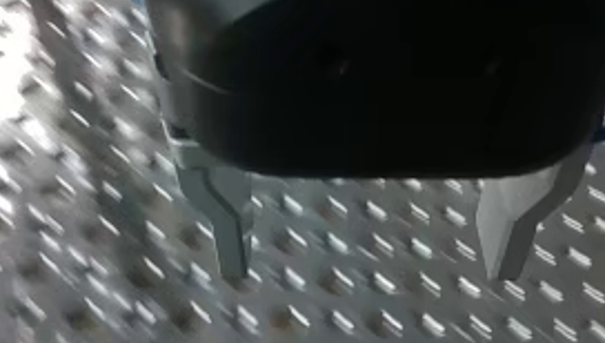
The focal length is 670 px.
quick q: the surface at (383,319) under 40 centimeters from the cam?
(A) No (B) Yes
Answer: B
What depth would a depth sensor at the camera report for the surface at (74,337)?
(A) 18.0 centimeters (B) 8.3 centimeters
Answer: A
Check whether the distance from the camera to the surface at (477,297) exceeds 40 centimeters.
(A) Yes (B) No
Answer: B
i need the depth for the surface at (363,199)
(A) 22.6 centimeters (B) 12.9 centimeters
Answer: A
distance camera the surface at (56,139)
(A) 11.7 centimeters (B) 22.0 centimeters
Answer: B
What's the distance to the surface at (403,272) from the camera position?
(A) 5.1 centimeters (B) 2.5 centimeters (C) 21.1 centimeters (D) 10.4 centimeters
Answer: C
